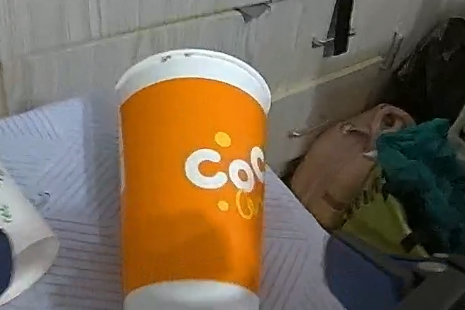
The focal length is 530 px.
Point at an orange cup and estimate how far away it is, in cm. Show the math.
Pixel: (190, 107)
Opposite edges: (121, 199), (263, 195)
Apparent size = sqrt((263 - 121)**2 + (199 - 195)**2) = 142 px
Actual size ~ 6.7 cm
Depth = focal length * actual size / apparent size = 530 * 6.7 / 142 = 25.0 cm
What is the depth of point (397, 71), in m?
1.102
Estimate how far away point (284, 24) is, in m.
0.777
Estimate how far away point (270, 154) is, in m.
1.020
